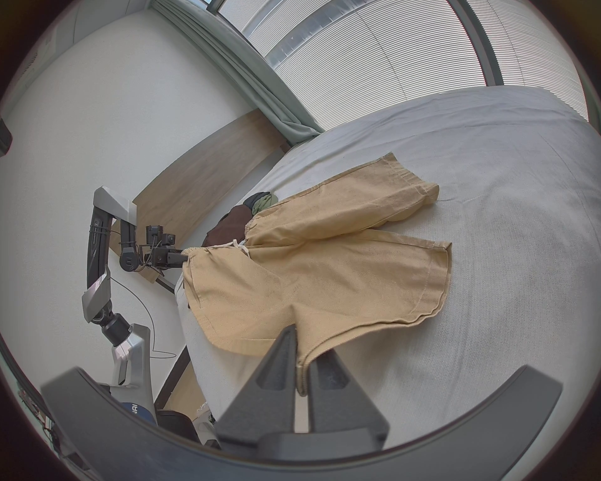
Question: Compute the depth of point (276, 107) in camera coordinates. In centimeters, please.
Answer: ~102.8 cm

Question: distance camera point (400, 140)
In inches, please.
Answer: ~14.9 in

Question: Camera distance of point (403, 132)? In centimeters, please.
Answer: ~40.7 cm

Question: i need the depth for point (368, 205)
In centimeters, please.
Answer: ~22.7 cm

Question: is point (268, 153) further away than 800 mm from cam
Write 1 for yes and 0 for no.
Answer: 1

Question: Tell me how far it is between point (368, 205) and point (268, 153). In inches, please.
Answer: ~49.1 in

